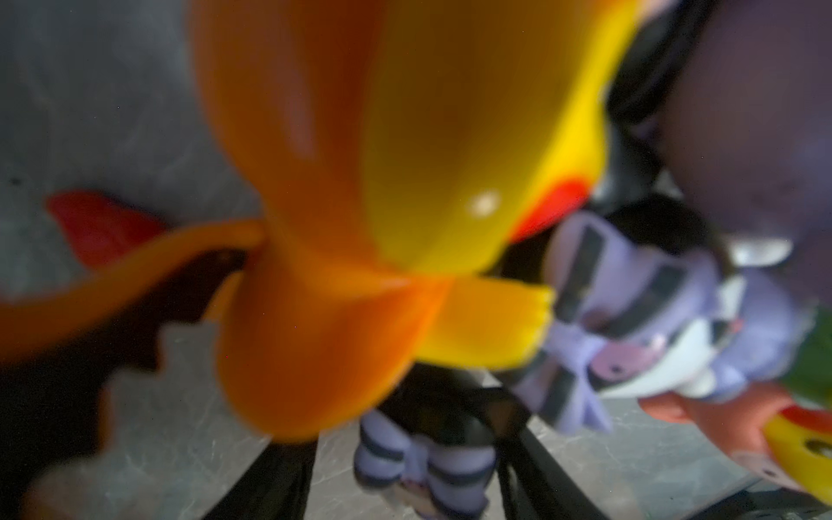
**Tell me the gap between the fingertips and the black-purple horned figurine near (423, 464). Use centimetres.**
Roughly 3.1 cm

